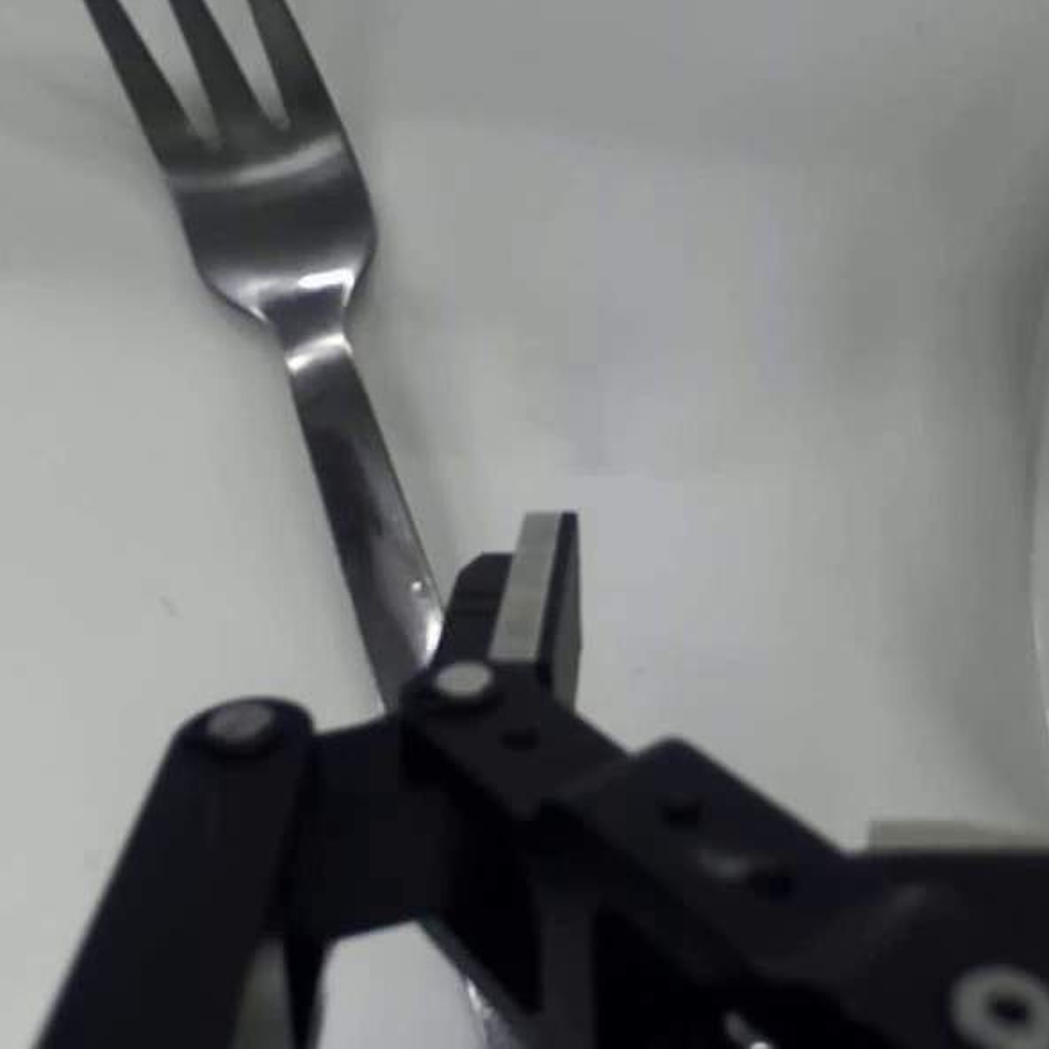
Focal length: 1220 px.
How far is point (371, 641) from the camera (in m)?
0.176
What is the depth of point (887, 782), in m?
0.195
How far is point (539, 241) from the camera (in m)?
0.175
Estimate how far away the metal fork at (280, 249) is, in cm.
16.8
